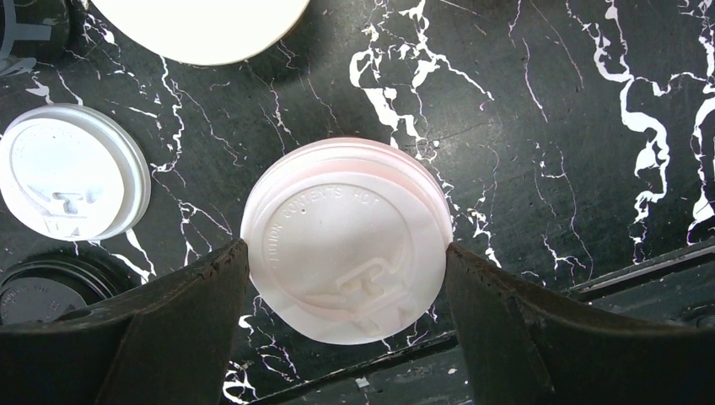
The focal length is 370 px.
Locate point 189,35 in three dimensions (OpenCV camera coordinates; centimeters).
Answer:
(-5.7, -6.0, 12.8)

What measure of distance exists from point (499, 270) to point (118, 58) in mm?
238

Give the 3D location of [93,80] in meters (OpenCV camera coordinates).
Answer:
(-0.157, -0.076, 0.219)

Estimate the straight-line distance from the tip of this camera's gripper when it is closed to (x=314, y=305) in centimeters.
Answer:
2.6

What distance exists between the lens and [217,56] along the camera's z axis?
131 mm

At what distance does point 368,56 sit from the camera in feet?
0.711

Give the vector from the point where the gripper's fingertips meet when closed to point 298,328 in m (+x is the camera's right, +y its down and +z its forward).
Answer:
(-0.020, 0.033, 0.002)

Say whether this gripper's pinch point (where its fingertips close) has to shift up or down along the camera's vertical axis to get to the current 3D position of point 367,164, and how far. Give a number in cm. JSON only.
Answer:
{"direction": "up", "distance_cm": 3.3}

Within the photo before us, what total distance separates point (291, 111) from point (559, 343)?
0.196m

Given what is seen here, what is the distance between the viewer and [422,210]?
0.136 meters

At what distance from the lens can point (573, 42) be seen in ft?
0.706

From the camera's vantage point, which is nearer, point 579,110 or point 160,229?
point 579,110

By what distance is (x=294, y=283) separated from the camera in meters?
0.146

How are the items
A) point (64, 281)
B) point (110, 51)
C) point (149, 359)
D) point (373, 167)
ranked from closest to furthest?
1. point (149, 359)
2. point (373, 167)
3. point (110, 51)
4. point (64, 281)

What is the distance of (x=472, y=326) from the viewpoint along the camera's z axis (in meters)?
0.114

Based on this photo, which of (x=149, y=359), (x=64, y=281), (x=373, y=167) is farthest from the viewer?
(x=64, y=281)

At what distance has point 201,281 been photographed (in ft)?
0.331

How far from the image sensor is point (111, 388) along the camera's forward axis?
0.064 meters

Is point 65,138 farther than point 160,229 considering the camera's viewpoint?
No

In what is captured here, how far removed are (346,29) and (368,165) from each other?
0.118 meters

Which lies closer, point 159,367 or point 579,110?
point 159,367

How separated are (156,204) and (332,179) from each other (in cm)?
17.1

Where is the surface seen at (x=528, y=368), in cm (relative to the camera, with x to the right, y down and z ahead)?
(3.8, 3.5, 7.8)

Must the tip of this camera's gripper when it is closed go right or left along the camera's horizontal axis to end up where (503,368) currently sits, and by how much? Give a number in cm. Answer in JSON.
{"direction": "right", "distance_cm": 4.1}

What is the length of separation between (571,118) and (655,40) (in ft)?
0.204

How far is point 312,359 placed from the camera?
11.57 inches

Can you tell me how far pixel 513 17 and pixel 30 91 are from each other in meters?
0.294
